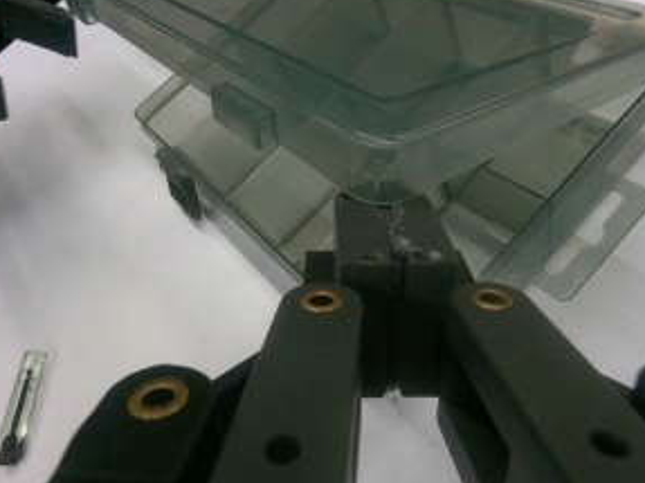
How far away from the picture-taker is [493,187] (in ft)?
0.626

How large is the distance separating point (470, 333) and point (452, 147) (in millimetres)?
43

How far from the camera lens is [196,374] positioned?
64 millimetres

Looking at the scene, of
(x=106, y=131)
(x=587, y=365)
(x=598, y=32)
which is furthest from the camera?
(x=106, y=131)

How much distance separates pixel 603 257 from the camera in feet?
0.433

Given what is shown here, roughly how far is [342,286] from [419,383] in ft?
0.071

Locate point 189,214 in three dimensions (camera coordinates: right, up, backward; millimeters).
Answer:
(-65, 13, -243)

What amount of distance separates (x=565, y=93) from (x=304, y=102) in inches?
2.38

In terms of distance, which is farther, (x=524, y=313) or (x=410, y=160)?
(x=410, y=160)

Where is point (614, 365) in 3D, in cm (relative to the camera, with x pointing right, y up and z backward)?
(9.1, -3.8, -14.8)

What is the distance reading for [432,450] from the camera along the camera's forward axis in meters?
0.157

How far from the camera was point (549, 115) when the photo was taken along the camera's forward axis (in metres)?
0.111

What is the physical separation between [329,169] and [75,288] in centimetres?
21.5

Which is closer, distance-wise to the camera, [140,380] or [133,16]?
[140,380]

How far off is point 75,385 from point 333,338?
21.0 cm

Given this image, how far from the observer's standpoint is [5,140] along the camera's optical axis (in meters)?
0.387

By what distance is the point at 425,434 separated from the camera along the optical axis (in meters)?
0.161

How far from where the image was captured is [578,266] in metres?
0.133

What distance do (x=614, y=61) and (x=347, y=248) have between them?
8.9 cm

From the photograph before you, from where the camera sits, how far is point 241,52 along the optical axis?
0.455ft

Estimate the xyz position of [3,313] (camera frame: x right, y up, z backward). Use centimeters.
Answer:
(-17.9, -4.0, -28.1)

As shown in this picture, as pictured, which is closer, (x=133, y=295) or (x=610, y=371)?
(x=610, y=371)

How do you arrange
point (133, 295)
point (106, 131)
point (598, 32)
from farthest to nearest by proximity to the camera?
point (106, 131)
point (133, 295)
point (598, 32)
